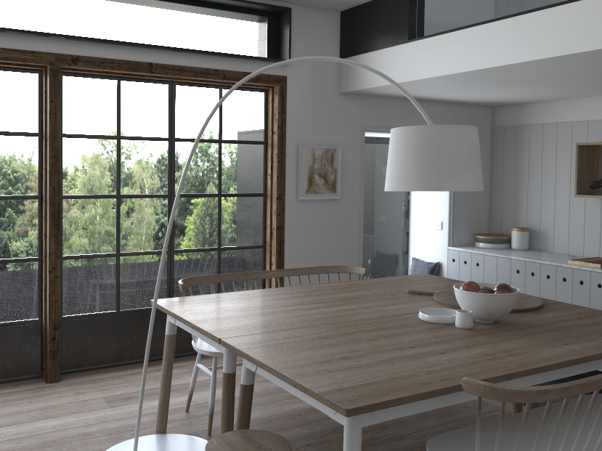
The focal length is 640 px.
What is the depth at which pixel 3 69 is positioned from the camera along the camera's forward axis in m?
4.23

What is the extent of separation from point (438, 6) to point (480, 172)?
2.15 meters

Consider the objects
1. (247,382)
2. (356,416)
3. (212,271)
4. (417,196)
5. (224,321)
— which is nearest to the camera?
(356,416)

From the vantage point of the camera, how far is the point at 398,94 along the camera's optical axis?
5525 mm

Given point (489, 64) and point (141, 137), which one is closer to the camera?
point (489, 64)

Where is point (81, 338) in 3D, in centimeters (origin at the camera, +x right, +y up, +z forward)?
(-159, -81, 467)

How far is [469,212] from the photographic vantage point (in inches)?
253

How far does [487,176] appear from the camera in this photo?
6525 millimetres

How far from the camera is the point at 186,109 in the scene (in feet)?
16.2

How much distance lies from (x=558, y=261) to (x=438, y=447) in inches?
133

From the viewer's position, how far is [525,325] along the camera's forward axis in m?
3.12

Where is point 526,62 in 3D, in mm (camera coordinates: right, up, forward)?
(1357, 988, 3853)

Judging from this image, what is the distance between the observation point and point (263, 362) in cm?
246

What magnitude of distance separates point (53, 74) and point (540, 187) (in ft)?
14.3

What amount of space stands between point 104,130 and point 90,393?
6.02ft

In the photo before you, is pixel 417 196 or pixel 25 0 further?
pixel 417 196

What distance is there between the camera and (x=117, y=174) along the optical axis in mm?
4692

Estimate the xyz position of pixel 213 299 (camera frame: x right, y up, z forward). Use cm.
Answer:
(-49, -41, 362)

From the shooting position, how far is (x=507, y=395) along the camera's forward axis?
2052mm

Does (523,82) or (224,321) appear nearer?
(224,321)

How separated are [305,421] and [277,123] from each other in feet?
7.92

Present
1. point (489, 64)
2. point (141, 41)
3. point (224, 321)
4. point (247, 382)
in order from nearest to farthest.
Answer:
point (247, 382) < point (224, 321) < point (489, 64) < point (141, 41)

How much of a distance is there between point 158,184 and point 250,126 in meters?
0.92
